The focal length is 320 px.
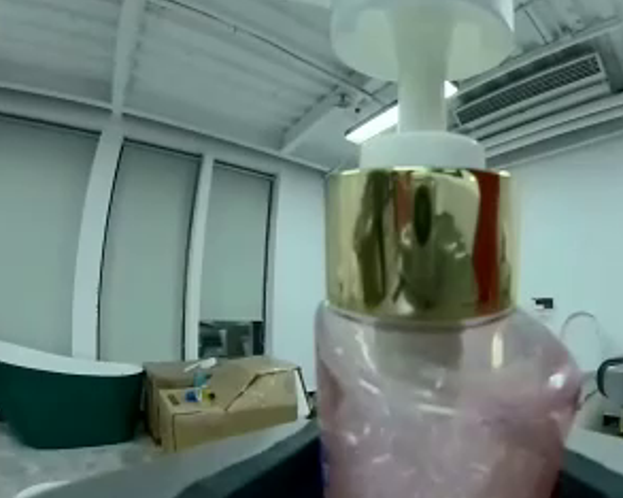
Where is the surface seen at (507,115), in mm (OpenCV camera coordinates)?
(1654, -1217, 2362)

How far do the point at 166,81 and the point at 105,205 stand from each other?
4.021ft

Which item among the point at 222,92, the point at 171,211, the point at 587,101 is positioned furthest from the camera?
the point at 171,211

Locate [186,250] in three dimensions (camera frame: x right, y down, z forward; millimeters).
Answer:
(-1274, 6, 3321)

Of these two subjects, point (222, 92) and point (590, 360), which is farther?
point (222, 92)

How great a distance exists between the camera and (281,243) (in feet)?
12.169

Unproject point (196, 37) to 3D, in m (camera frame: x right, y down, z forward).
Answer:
(-0.931, -1.568, 2.244)

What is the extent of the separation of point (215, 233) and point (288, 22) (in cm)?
216.0

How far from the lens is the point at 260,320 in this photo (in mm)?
3618

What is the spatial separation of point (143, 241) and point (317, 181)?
2.099 m

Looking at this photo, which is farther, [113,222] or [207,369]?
[113,222]

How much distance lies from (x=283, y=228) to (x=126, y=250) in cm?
163.4

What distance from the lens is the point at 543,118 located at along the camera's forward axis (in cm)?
214.4

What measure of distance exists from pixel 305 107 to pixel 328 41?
0.903 metres

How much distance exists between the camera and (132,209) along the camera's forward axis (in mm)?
3095

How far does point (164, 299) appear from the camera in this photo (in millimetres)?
3151

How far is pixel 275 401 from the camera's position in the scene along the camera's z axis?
188.3 cm

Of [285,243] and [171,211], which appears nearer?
[171,211]

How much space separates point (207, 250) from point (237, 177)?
88.2 centimetres

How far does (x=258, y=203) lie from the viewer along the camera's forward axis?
12.473 ft

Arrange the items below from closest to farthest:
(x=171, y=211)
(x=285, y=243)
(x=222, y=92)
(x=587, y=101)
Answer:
(x=587, y=101), (x=222, y=92), (x=171, y=211), (x=285, y=243)

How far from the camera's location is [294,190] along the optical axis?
389.2 cm

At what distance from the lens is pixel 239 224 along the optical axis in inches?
143.72
